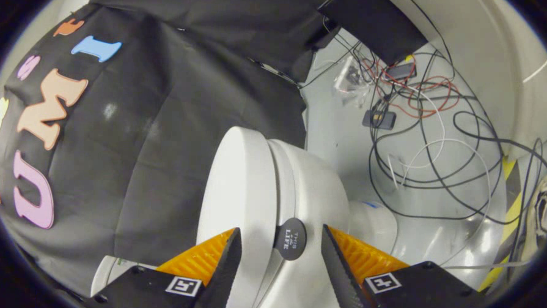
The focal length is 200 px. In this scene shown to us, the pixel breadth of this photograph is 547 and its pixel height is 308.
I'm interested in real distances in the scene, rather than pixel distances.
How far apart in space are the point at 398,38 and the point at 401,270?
568 millimetres

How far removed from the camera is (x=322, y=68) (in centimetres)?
86.8

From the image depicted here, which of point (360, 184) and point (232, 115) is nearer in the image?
point (360, 184)

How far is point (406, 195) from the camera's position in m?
0.336

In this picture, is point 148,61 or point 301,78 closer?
point 148,61

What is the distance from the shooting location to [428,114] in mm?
326

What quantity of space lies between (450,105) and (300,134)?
0.736 meters

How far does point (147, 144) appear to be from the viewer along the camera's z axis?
0.620m

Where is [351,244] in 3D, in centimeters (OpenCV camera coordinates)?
(4.9, 6.7, 11.0)

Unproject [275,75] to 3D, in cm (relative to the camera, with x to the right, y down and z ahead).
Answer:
(0.9, -49.0, 100.8)

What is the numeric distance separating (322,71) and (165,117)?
28.58 inches

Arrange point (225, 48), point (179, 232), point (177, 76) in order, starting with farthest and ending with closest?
point (225, 48) → point (177, 76) → point (179, 232)

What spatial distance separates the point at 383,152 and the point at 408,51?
33.5cm

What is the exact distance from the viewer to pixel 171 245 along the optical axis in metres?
0.560

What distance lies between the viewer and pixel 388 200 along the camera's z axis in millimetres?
377

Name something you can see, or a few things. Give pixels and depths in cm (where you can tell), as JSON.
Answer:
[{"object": "floor", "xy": [334, 114], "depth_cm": 68.6}, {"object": "toilet", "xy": [310, 195]}, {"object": "seat", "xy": [289, 182]}, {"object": "black cloth wall", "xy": [145, 127], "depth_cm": 62.8}, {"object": "small dark round sticker", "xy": [290, 237]}, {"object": "lid", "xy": [239, 189]}]

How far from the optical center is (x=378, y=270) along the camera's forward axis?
7.5 cm

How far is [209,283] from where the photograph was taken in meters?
0.069
